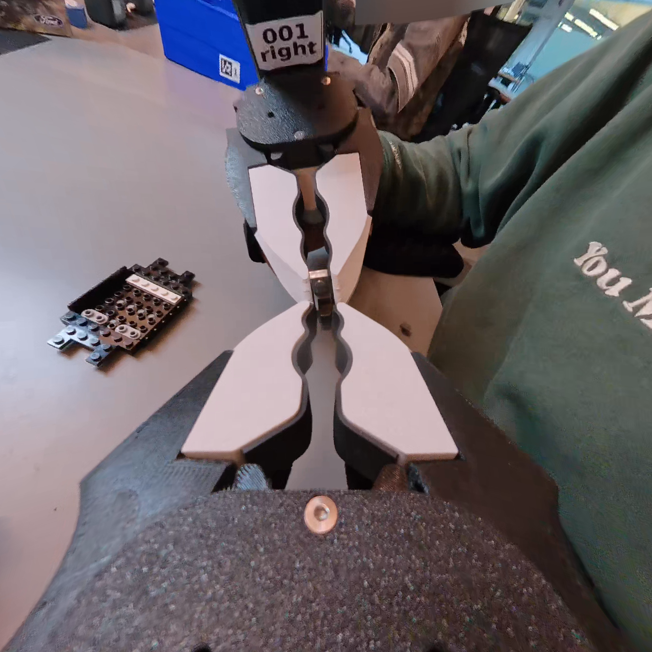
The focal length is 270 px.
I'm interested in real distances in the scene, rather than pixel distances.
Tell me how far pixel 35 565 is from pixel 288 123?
9.78 inches

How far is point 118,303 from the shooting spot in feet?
0.645

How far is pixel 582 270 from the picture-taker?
17.7cm

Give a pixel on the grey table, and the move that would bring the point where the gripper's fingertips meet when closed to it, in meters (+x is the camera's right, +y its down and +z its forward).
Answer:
(106, 159), offset (-0.231, -0.167, 0.145)

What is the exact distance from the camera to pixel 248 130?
16.0cm

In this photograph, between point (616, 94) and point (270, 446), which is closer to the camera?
point (270, 446)

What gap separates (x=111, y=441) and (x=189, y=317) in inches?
3.67

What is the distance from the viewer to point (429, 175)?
12.17 inches

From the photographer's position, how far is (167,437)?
65mm

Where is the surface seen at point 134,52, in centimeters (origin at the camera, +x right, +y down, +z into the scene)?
(-33.5, -47.9, 47.8)

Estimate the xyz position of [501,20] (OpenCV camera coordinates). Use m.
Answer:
(0.505, -0.880, 0.788)

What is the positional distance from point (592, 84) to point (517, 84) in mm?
5608

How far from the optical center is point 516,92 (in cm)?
379.3

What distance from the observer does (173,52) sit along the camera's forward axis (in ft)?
1.710

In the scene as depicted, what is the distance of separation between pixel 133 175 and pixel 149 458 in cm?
33.6

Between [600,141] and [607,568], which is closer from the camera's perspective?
[607,568]

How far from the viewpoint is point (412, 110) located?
2.896 feet

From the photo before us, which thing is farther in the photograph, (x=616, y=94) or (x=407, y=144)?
(x=407, y=144)
